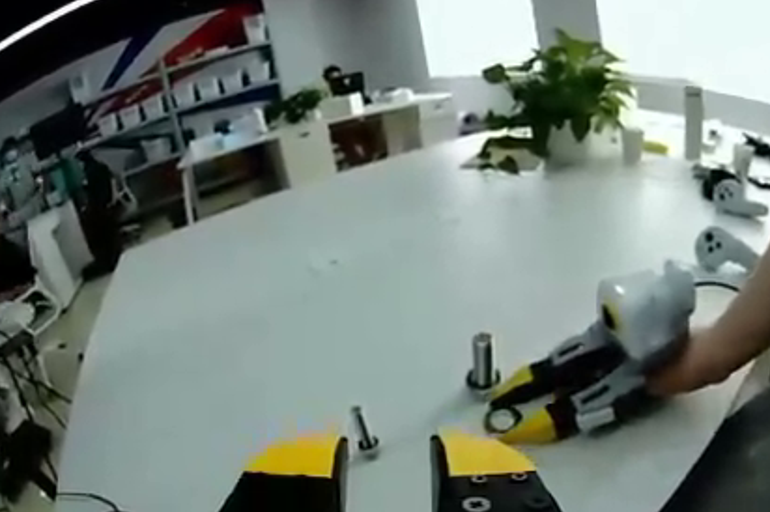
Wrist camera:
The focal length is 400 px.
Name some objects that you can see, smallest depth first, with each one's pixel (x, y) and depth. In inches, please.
1. metal bolt: [367, 443], 12.4 in
2. metal bolt: [483, 374], 13.7 in
3. green potted plant: [569, 90], 31.8 in
4. white cylindrical bottle: [694, 101], 32.1 in
5. white cylindrical bottle: [632, 137], 34.9 in
6. green potted plant: [294, 109], 123.0 in

